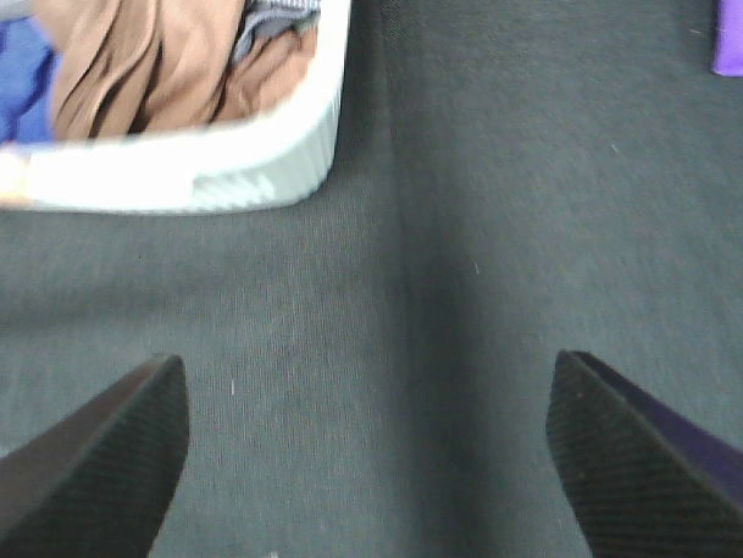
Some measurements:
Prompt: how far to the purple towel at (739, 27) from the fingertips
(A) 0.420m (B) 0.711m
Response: (A)

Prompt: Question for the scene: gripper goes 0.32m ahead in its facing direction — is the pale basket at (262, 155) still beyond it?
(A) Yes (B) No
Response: (B)

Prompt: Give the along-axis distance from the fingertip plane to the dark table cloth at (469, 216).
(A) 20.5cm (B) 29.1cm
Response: (B)

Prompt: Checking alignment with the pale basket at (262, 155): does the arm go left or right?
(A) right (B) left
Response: (B)

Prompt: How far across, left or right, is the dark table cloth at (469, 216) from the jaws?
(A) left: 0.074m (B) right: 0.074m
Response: (B)

